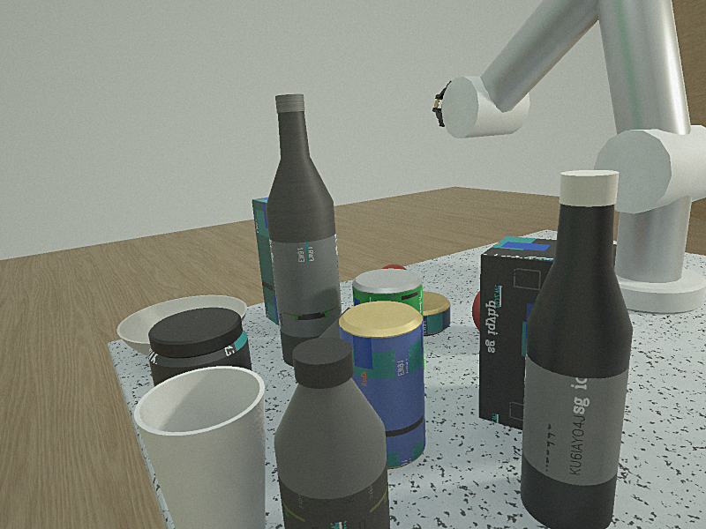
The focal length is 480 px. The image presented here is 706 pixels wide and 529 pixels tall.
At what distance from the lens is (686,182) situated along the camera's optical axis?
592mm

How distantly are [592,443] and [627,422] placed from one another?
6.43 inches

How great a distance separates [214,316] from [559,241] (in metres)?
0.29

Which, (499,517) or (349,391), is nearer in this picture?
(349,391)

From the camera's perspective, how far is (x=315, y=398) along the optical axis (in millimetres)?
231

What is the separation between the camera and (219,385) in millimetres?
336

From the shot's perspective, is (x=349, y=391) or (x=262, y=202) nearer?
(x=349, y=391)

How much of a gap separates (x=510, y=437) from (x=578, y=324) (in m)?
0.18

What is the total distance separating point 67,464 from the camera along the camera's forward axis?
138.9 centimetres

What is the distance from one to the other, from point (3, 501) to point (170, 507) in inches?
53.26

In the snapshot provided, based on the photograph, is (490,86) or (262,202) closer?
(262,202)

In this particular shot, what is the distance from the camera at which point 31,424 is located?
1600 mm

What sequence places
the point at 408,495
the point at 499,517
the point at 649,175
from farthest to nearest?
the point at 649,175, the point at 408,495, the point at 499,517

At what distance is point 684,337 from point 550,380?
0.39 metres

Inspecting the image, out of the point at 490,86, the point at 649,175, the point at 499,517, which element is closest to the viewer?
the point at 499,517

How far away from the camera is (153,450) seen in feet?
0.90

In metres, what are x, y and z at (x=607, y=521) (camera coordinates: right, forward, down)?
(0.168, 0.313, 0.169)

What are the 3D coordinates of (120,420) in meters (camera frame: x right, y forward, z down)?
(-0.776, 1.586, 0.523)

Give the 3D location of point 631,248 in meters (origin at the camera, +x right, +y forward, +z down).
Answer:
(0.383, 0.654, -0.022)

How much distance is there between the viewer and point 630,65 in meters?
0.61

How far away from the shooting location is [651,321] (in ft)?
2.01

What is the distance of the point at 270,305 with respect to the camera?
26.94 inches

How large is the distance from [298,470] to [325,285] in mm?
311
